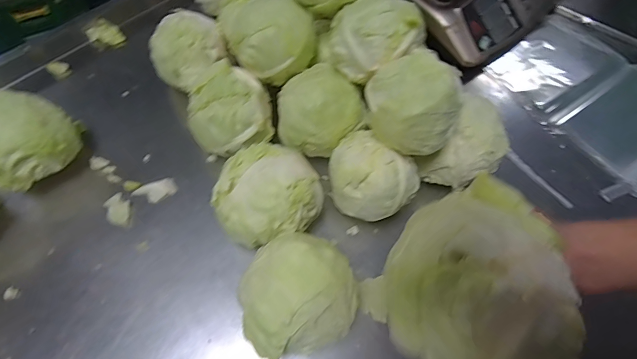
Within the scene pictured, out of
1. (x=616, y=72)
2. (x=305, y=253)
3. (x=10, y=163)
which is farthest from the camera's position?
(x=616, y=72)

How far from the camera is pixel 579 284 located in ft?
0.884

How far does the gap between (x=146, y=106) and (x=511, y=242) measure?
1.966ft

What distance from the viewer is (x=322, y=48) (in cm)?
52.0

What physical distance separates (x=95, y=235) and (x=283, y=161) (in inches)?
11.20

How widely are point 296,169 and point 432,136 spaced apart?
163 mm

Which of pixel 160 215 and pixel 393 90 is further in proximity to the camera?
pixel 160 215

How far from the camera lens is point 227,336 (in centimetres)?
42.1

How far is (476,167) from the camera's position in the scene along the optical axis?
18.59 inches

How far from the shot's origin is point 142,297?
43.7cm

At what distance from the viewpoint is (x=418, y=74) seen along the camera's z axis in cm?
38.1

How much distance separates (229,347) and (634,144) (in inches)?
28.58

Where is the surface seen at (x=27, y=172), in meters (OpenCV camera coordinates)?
(-0.379, -0.010, 0.454)

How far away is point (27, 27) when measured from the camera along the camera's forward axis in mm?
1470

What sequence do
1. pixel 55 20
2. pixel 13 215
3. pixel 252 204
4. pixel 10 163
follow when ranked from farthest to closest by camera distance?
pixel 55 20 → pixel 13 215 → pixel 10 163 → pixel 252 204

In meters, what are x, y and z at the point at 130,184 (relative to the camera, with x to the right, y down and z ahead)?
(-0.278, 0.008, 0.515)

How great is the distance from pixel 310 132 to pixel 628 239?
1.135 feet

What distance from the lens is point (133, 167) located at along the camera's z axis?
0.535 meters

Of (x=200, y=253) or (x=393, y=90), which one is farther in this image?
(x=200, y=253)

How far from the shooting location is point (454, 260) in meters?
0.175

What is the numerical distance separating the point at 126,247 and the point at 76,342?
0.119 m

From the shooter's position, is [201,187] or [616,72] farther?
[616,72]

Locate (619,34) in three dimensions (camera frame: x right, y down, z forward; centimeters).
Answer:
(64.9, -31.2, 75.1)
